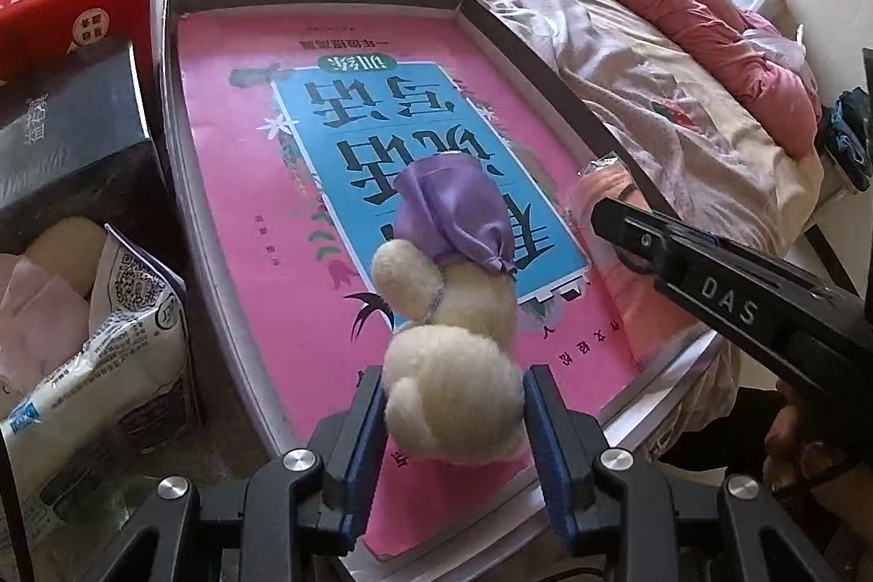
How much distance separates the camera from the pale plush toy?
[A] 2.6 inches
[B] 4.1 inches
[B]

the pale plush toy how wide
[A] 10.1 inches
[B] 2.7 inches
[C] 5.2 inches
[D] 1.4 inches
[D]

